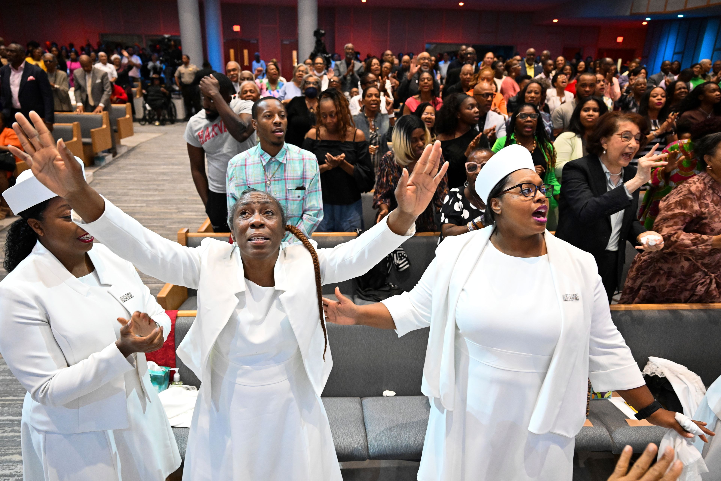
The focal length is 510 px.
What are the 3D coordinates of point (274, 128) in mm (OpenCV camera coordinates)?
(-503, -652, 2971)

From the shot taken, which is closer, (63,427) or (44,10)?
(63,427)

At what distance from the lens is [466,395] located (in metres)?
1.80

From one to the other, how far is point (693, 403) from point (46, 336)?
2.93m

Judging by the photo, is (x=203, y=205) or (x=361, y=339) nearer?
(x=361, y=339)

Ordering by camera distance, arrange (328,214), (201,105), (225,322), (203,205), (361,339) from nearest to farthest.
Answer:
(225,322), (361,339), (328,214), (201,105), (203,205)

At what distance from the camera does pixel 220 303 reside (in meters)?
1.62

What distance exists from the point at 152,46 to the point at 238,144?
15.0 meters

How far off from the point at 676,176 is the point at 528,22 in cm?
1838

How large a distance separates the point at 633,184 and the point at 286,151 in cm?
186

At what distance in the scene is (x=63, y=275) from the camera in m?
1.69

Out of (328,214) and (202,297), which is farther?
(328,214)

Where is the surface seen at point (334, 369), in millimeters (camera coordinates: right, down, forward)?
(-148, 742, 2930)

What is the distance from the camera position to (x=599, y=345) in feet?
5.85

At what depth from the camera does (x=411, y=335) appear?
9.61ft

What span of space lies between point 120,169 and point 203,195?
4.44 meters

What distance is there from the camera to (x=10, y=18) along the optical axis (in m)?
17.4

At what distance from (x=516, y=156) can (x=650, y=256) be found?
1579 millimetres

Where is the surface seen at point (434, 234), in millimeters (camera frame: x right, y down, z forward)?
(537, -47, 3727)

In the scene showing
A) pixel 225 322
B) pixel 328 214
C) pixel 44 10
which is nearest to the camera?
pixel 225 322

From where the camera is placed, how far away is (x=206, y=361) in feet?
5.41

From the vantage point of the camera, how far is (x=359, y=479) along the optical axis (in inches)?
108

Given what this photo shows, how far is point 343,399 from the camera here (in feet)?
9.53
